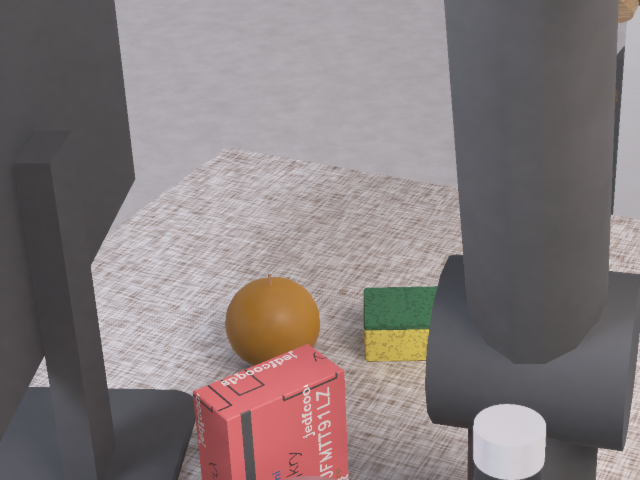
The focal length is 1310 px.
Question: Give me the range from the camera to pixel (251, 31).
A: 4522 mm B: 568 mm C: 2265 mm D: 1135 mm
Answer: A

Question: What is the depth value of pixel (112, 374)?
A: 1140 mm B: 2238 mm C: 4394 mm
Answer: A

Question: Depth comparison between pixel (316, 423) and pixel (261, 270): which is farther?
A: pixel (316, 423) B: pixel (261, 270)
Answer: B

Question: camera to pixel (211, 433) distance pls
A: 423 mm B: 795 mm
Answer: B

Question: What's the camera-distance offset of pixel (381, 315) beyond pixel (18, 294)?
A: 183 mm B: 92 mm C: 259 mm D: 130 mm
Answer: C

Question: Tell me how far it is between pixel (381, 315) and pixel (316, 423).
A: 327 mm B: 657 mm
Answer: A

